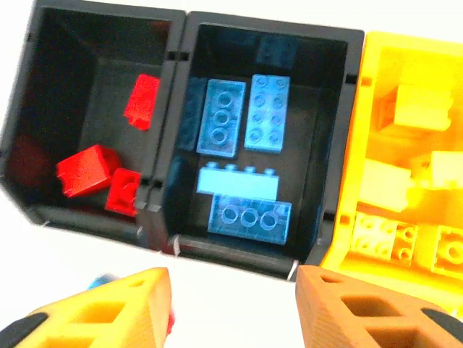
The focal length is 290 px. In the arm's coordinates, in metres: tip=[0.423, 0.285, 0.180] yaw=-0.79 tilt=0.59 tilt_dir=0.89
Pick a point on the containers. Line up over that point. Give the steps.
Containers: pixel (165, 145)
Spot straight below the gripper: (244, 242)
Offset right in the image ~ -0.051 m
Offset up in the image ~ 0.067 m
Image right, in the arm's axes = (cos(yaw), sin(yaw)) = (cos(-0.79), sin(-0.79)) = (0.704, -0.710)
Image up, in the arm's axes = (-sin(yaw), cos(yaw)) = (0.710, 0.704)
Move = offset right * image right + offset up * image up = -0.051 * (0.704, -0.710) + 0.067 * (0.710, 0.704) = (0.012, 0.083) m
Goal = tip + move = (0.423, 0.285) + (0.012, 0.083) = (0.435, 0.368) m
Length of the move = sqrt(0.012**2 + 0.083**2) = 0.084 m
Lined up already (within 0.02 m)? 0.084 >= 0.02, so no
